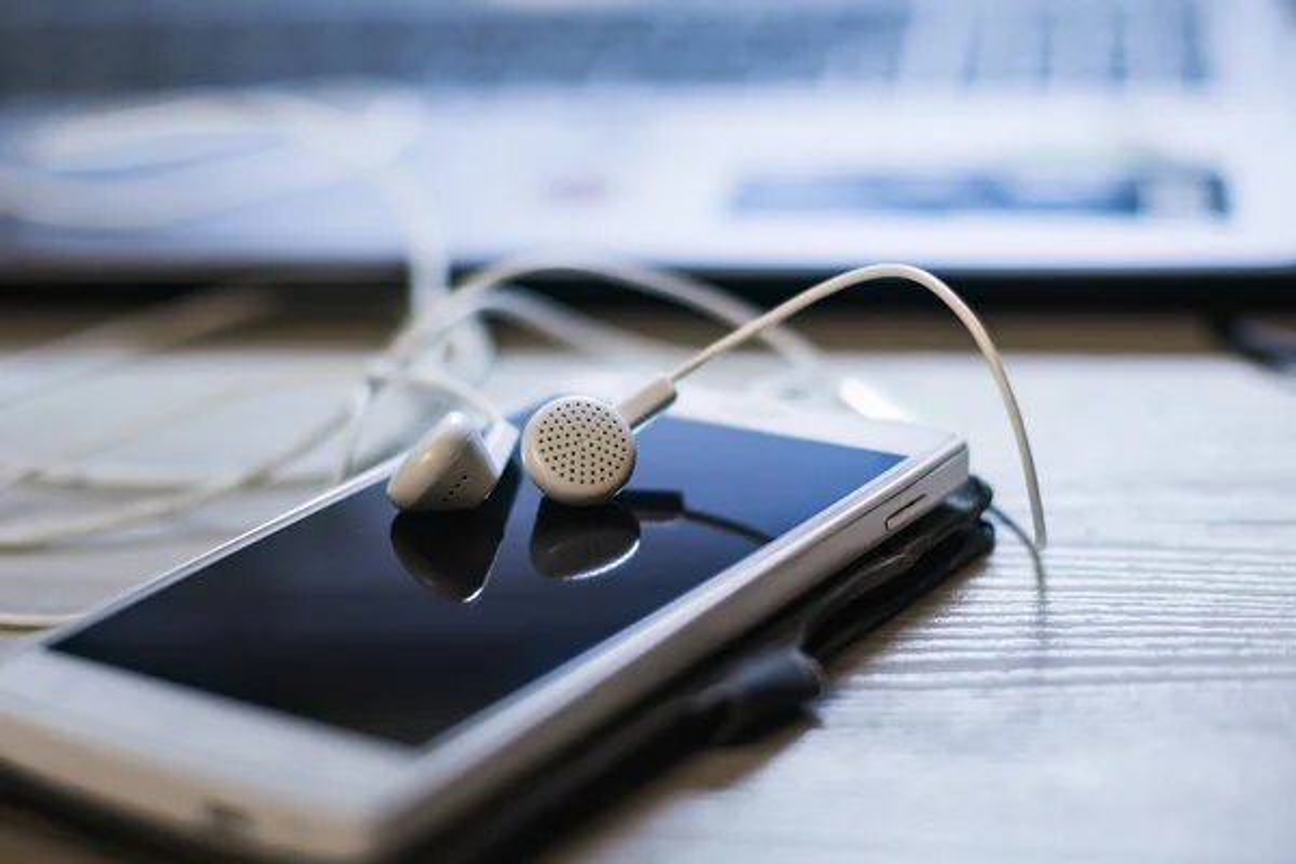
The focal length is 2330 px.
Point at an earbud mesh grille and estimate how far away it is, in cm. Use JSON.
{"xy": [584, 443], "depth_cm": 32.9}
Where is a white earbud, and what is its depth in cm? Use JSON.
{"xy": [588, 443], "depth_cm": 33.0}
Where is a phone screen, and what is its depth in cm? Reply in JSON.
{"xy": [467, 586], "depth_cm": 30.6}
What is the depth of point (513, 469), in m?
0.338
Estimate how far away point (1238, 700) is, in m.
0.299
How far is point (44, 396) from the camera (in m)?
0.446
